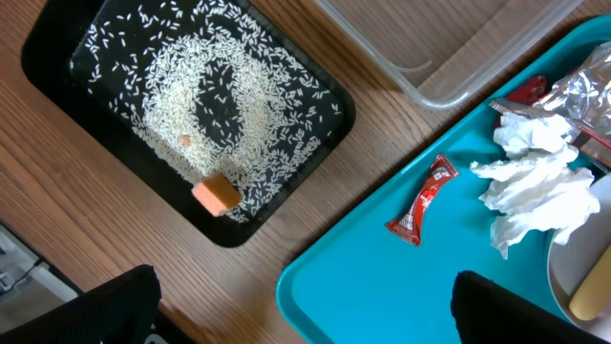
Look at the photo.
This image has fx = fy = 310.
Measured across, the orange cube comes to 1.5 in.
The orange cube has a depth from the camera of 11.3 in.
